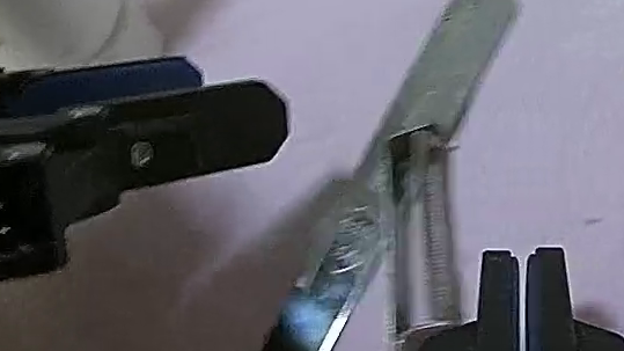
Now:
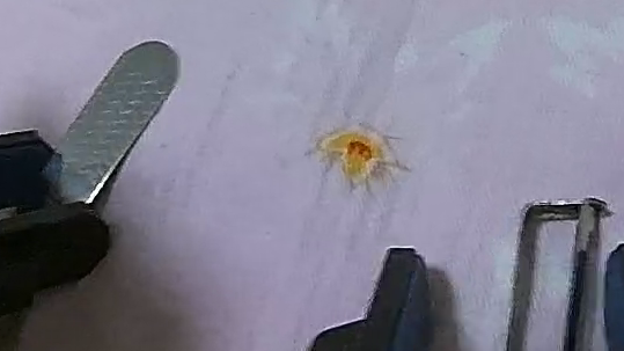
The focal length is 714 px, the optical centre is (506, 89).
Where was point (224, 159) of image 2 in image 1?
[572, 71]
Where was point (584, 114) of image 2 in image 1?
out of view
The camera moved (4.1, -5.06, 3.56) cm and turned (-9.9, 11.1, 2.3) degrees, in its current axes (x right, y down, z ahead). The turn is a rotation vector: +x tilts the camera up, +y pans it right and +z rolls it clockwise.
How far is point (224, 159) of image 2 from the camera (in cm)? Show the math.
Match in image 1: (572, 71)
Lens distortion: too large to triangulate
Depth by eye ≈ 14.3 cm
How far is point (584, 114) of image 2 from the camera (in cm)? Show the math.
Match in image 1: out of view, so can't triangulate
Depth by eye ≈ 13.6 cm
